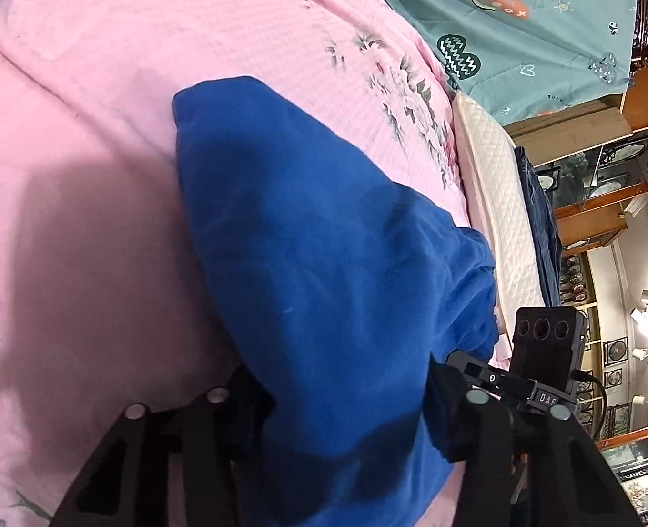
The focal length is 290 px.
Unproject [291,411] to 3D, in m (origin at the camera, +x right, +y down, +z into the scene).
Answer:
(-0.010, 0.043, 0.077)

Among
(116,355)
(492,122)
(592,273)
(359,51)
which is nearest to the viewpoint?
(116,355)

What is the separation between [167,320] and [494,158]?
65.2 cm

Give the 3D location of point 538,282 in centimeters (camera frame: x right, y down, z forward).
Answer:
(49.9, 4.3, 55.2)

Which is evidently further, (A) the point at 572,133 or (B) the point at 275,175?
(A) the point at 572,133

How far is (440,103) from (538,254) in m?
0.41

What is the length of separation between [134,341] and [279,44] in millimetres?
211

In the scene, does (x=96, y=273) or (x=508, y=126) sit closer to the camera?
(x=96, y=273)

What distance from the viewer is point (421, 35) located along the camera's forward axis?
1.506ft

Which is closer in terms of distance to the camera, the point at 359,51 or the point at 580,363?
the point at 580,363

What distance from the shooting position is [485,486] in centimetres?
4.2

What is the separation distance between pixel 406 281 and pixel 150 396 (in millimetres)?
101

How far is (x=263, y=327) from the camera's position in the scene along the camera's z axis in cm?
8.2

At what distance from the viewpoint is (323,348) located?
3.25 inches

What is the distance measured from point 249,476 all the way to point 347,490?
33mm

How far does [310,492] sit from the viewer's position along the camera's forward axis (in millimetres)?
72

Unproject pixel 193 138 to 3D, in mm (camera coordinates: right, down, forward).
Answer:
(-54, -51, 104)

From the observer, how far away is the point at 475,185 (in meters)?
0.53

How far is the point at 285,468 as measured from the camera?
7.5cm

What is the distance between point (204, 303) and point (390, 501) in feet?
0.34

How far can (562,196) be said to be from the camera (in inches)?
58.39

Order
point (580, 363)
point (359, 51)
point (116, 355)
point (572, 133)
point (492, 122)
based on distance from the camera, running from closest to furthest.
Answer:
point (116, 355) < point (580, 363) < point (359, 51) < point (492, 122) < point (572, 133)

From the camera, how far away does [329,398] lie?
79 millimetres
